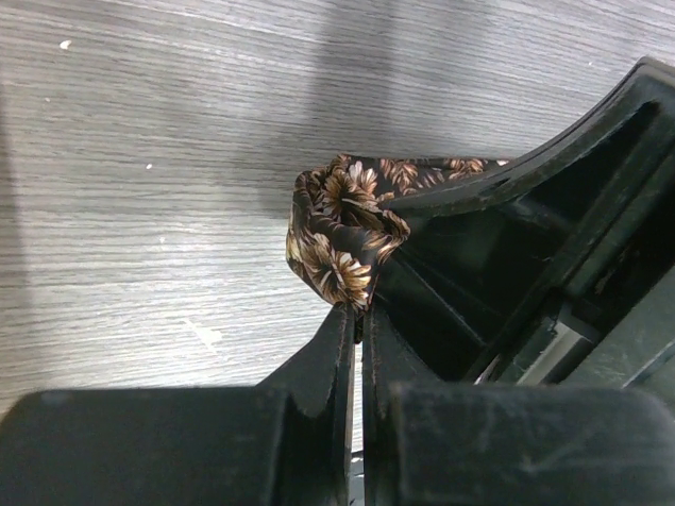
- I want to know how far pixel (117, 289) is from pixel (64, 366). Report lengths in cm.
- Approximately 4.1 cm.
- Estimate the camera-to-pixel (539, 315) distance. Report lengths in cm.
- I'd say 10.8 cm.
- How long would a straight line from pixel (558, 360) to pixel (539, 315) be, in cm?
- Straight line: 1.1 cm.
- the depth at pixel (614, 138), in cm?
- That's 9.1 cm.
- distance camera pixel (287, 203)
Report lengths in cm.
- Its depth is about 20.4 cm.
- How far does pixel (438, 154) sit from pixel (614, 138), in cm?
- They're about 13.6 cm apart.
